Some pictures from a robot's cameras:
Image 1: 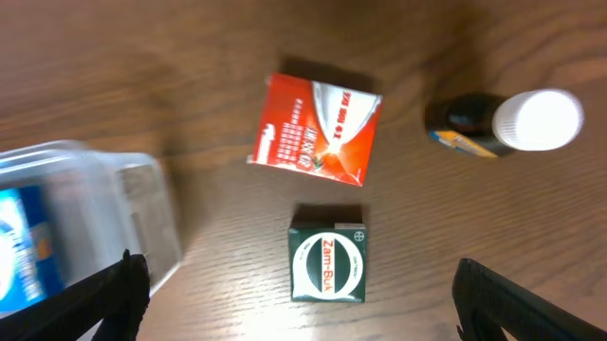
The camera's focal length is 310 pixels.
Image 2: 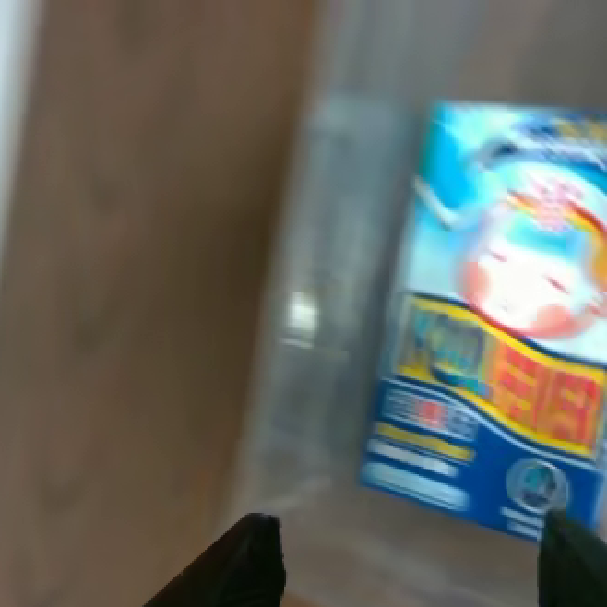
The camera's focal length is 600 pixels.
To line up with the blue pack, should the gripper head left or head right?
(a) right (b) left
(a)
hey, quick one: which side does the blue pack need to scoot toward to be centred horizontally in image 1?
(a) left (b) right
(b)
